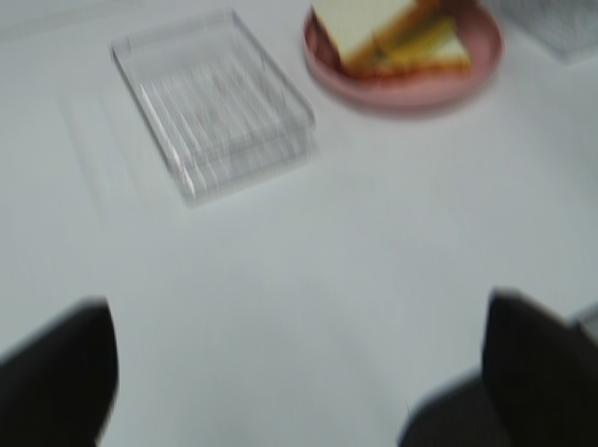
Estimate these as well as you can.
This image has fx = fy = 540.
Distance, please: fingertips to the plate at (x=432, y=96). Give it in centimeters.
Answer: About 43.1 cm.
